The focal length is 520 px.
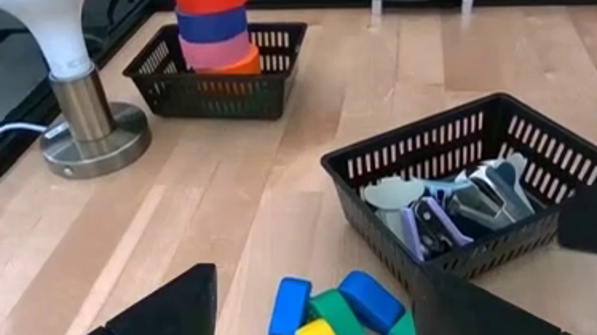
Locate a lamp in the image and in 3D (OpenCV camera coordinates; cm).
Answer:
(61, 48), at (-18.8, -9.4, 40.3)

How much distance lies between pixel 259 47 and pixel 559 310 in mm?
370

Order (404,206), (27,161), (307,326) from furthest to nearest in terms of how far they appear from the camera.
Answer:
1. (27,161)
2. (404,206)
3. (307,326)

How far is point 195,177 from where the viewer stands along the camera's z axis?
42.7 centimetres

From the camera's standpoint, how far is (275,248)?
1.175 feet

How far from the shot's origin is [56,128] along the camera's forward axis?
46.7cm

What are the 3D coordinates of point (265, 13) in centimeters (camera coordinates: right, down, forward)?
(-4.5, -20.4, 70.0)

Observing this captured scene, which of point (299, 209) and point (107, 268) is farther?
point (299, 209)

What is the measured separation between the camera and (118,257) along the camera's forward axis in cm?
35.9

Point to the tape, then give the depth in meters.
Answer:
[213, 18], 0.439 meters

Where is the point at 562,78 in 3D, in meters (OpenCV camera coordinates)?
(0.252, -0.084, 0.515)

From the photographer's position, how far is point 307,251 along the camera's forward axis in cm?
35.4

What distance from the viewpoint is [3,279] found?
13.68 inches

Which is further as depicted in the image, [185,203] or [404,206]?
[185,203]

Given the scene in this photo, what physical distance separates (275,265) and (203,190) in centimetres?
10.2

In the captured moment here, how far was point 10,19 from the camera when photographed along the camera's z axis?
3.29 meters

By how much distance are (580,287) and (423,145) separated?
0.440 feet

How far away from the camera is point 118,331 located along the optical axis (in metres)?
0.07

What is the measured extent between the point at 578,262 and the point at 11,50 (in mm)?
3237
